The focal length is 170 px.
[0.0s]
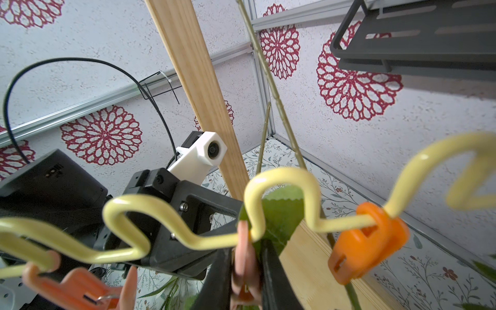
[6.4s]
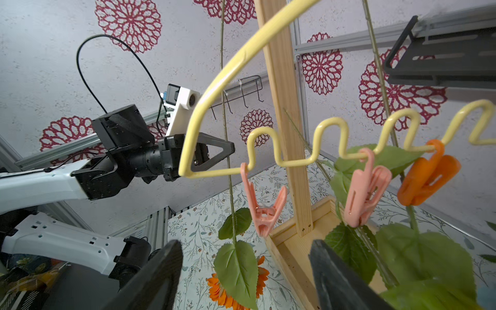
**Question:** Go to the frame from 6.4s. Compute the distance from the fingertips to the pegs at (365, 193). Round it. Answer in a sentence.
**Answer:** The pegs at (365, 193) lie roughly 11 cm from the fingertips.

